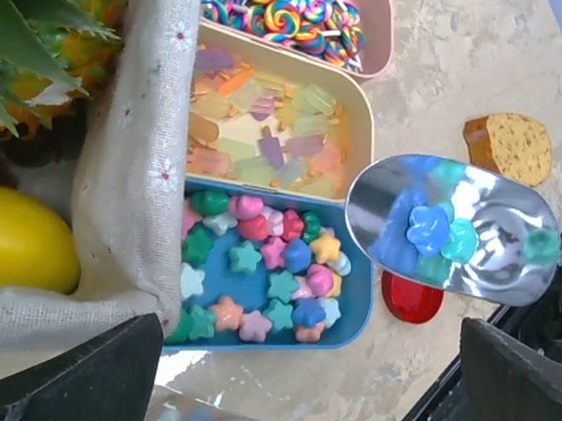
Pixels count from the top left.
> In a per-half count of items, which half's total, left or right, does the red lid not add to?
left
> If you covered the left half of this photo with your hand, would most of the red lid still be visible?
yes
